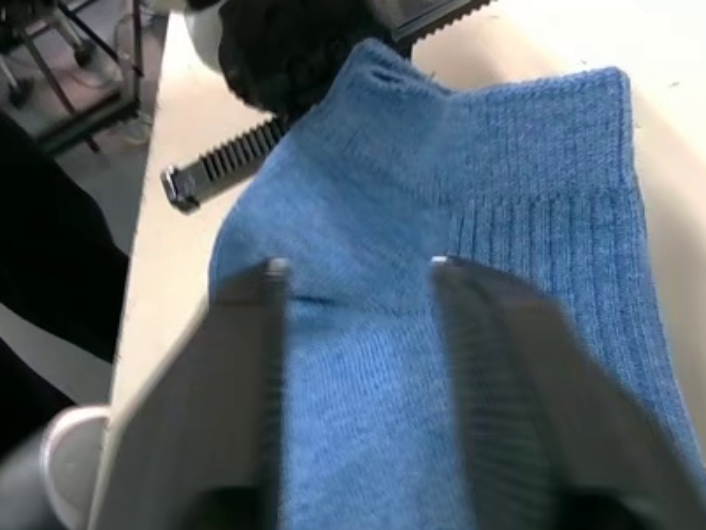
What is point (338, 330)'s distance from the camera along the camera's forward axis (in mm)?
160

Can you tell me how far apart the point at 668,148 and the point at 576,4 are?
0.244ft

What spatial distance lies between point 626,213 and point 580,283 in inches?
0.71

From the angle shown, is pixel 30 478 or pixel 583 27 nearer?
pixel 583 27

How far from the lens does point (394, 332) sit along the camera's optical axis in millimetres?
158

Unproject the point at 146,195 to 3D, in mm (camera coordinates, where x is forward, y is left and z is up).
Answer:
(261, 81, 27)

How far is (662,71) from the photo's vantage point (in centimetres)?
19.5

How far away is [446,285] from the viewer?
0.10 meters

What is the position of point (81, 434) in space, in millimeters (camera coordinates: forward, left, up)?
(356, 142, -89)

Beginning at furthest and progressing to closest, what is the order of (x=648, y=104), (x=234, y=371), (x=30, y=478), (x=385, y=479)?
(x=30, y=478)
(x=648, y=104)
(x=385, y=479)
(x=234, y=371)

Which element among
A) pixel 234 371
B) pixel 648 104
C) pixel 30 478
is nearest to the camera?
pixel 234 371

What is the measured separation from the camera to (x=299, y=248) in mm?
155

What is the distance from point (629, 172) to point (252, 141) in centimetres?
9.3

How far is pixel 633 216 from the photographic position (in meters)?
0.15

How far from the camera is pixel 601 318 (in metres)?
0.14

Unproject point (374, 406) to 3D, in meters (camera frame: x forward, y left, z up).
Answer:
(0.151, -0.004, -0.030)

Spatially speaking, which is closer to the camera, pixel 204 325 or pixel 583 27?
pixel 204 325

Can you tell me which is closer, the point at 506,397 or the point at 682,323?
the point at 506,397

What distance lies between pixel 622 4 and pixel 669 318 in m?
0.12

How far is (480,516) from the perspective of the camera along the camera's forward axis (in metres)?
0.08

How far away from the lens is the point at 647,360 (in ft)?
0.45

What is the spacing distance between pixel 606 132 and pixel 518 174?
21mm
